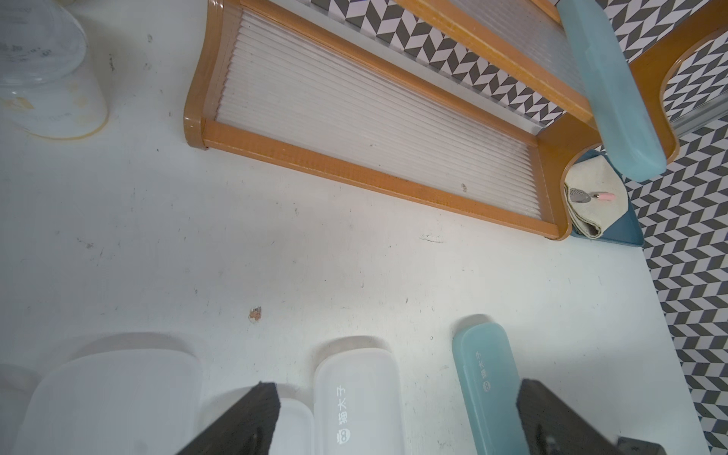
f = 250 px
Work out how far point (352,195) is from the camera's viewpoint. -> 294 millimeters
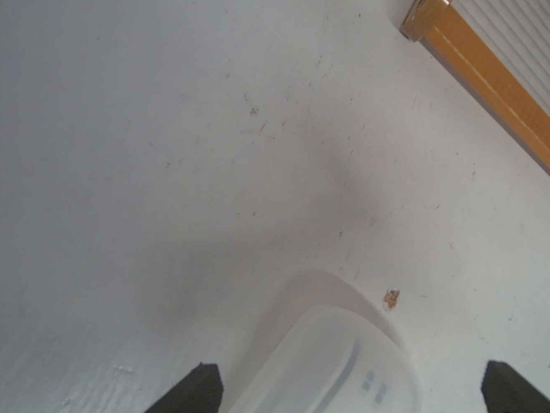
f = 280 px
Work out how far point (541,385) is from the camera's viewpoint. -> 163 millimeters
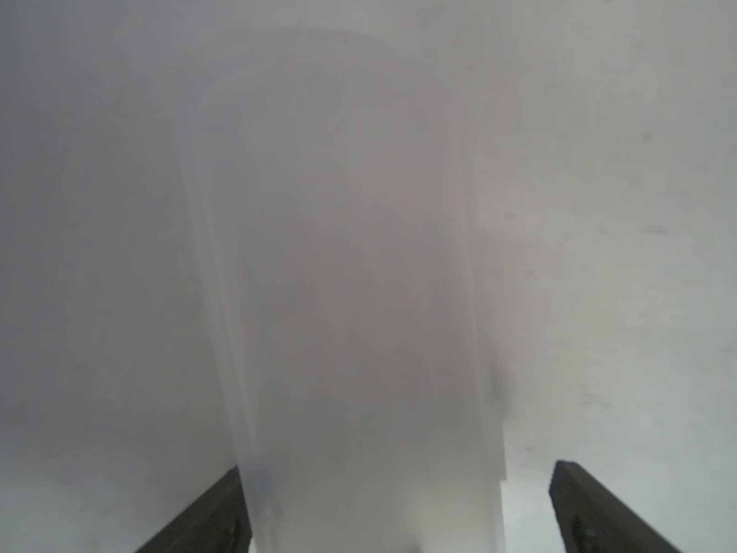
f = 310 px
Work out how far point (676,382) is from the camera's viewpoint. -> 124 millimeters
